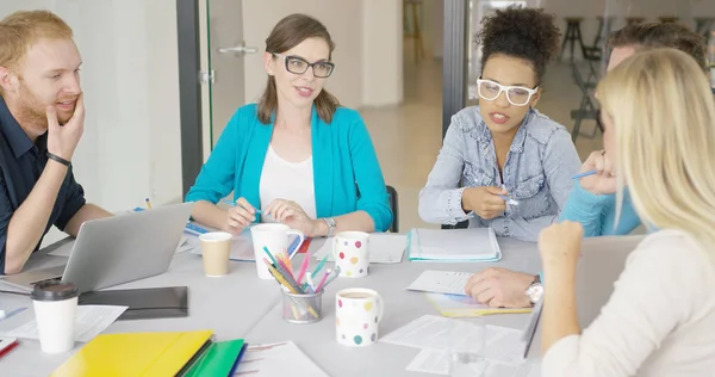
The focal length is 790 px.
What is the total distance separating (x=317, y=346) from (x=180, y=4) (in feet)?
8.56

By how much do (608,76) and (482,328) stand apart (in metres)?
0.46

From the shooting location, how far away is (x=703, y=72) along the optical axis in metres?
1.24

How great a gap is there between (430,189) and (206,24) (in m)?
1.97

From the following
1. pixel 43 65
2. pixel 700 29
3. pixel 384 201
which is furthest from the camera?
pixel 700 29

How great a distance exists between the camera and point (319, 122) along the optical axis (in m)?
2.69

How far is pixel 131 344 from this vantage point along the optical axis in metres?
1.40

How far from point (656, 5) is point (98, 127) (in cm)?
298

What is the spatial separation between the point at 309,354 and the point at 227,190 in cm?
140

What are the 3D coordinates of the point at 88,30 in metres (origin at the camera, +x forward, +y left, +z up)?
(4.35, 1.48, 0.87)

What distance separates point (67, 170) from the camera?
2088mm

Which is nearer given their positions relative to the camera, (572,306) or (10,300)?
(572,306)

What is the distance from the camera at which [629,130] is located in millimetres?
1171

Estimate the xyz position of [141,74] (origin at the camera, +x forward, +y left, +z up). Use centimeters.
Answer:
(452, 123, 65)

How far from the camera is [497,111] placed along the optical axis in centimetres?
238

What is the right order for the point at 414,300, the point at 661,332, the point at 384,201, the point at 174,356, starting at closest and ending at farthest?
1. the point at 661,332
2. the point at 174,356
3. the point at 414,300
4. the point at 384,201

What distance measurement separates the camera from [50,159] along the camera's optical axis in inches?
79.6

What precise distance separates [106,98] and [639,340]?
3.87 m

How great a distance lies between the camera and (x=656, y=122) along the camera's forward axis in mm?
1161

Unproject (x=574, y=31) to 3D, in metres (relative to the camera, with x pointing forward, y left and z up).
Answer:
(3.62, -0.99, 0.72)

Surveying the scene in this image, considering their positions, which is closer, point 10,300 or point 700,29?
point 10,300

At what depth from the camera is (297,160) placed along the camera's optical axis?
2.67 meters

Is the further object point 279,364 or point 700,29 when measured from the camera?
point 700,29
